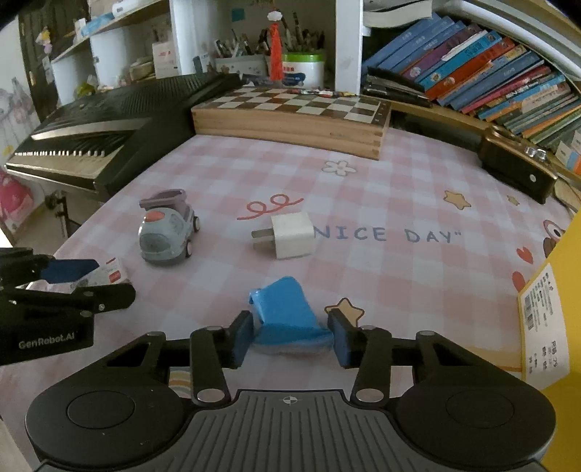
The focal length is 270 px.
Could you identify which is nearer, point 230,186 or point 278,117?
point 230,186

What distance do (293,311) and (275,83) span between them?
1.515ft

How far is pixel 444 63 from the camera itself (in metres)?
0.345

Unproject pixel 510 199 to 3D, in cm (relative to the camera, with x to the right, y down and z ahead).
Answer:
(29.0, -6.8, 26.9)

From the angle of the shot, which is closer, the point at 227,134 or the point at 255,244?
the point at 255,244

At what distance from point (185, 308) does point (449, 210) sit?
0.263 m

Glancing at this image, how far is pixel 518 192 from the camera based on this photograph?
0.282 meters

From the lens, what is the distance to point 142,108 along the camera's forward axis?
0.415 metres

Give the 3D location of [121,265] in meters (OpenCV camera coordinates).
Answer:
(-0.136, 0.011, 0.186)

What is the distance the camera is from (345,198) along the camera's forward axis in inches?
10.18

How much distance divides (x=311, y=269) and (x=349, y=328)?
100 millimetres

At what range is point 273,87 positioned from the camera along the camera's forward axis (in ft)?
1.379

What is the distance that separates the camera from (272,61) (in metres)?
0.406

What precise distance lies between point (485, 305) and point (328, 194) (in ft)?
0.587

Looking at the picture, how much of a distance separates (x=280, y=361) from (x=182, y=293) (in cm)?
8.8

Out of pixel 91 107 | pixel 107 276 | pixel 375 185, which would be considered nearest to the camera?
pixel 107 276

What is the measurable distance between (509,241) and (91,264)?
0.398 meters

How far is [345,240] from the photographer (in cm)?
21.9

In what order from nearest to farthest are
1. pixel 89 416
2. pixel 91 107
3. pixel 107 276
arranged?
pixel 89 416 → pixel 107 276 → pixel 91 107

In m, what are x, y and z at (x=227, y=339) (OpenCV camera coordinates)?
(-0.023, 0.032, 0.093)

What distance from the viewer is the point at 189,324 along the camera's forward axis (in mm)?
168

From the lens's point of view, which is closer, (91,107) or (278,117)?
(278,117)

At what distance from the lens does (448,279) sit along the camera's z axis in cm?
18.9
